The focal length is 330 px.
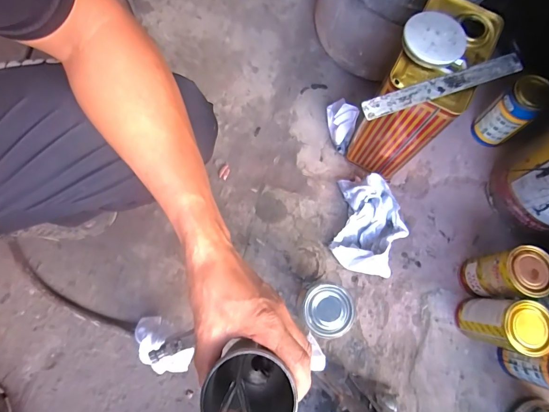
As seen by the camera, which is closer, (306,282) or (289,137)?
(306,282)

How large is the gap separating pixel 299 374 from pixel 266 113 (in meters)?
0.516

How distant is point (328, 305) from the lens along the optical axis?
45.0 centimetres

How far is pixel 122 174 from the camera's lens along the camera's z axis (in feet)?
1.223

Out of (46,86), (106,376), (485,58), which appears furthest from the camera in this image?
(106,376)

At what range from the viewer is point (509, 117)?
588 mm

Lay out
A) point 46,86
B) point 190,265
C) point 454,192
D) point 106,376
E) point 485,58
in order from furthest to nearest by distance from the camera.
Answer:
point 454,192, point 106,376, point 485,58, point 46,86, point 190,265

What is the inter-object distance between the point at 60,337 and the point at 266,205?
42.8cm

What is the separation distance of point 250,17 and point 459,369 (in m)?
0.803

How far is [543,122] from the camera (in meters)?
0.557

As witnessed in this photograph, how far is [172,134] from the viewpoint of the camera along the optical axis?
12.24 inches

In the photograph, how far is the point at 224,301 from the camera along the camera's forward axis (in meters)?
0.290

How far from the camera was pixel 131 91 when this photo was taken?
29.5 centimetres

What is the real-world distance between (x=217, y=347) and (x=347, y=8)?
568mm

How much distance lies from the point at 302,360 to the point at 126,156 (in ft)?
0.800

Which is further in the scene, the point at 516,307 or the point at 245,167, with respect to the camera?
the point at 245,167

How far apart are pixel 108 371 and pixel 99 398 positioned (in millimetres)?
42

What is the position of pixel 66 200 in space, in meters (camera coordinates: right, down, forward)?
(-0.235, -0.006, 0.379)

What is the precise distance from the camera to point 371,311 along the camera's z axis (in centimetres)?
57.6

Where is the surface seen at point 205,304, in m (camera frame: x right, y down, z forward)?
(-0.061, 0.088, 0.293)

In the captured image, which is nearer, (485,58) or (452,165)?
(485,58)

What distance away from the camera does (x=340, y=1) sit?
22.45 inches

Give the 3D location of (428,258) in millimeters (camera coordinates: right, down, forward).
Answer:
(290, 98, 605)
